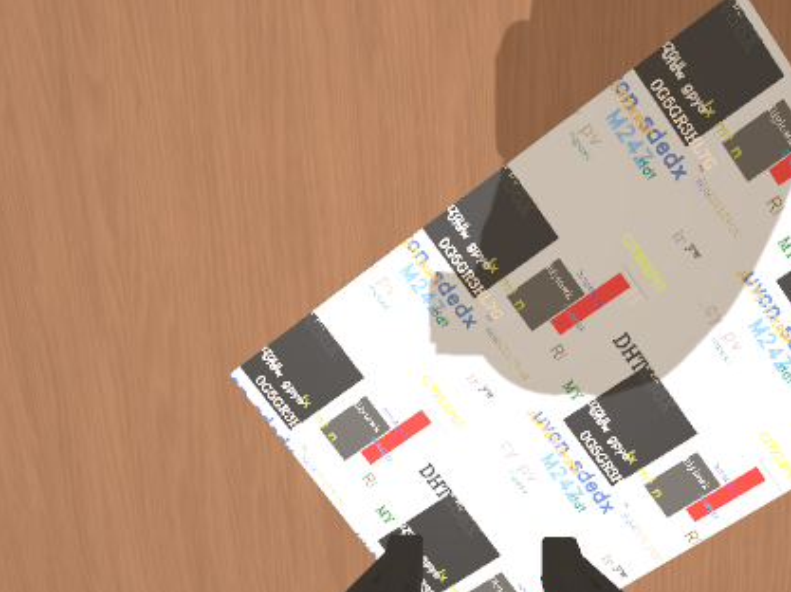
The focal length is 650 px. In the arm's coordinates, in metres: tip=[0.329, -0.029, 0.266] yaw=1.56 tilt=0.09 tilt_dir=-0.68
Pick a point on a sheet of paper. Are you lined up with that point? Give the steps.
Sheet of paper: at (615, 340)
Going straight down, the gripper lands at: (492, 356)
Offset right in the picture ≈ 0.059 m
Offset up in the picture ≈ 0.010 m
Picture right, in the arm's axes = (cos(yaw), sin(yaw)) = (cos(1.56), sin(1.56)) = (0.011, 1.000)
Picture up, in the arm's axes = (-sin(yaw), cos(yaw)) = (-1.000, 0.011)
Move = offset right × picture right + offset up × picture up = 0.059 × (0.011, 1.000) + 0.010 × (-1.000, 0.011) = (-0.009, 0.059) m
New position = tip + move = (0.329, -0.029) + (-0.009, 0.059) = (0.320, 0.030) m
Length of the move = √((-0.009)² + 0.059²) = 0.060 m
Lined up (within 0.02 m)? 0.060 ≥ 0.02, so no
